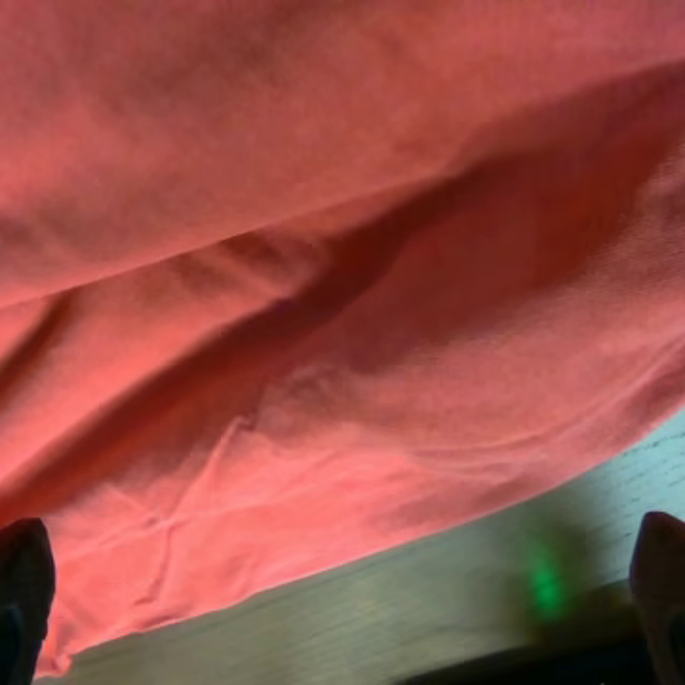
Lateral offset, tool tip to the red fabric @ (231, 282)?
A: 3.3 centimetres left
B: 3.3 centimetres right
A: 3.3 centimetres left
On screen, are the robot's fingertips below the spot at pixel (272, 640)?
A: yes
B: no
B: no
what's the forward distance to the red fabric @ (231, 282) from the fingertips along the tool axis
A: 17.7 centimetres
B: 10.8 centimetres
B: 10.8 centimetres
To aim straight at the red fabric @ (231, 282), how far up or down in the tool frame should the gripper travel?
0.8 centimetres up.
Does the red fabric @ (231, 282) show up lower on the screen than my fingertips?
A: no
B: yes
A: no
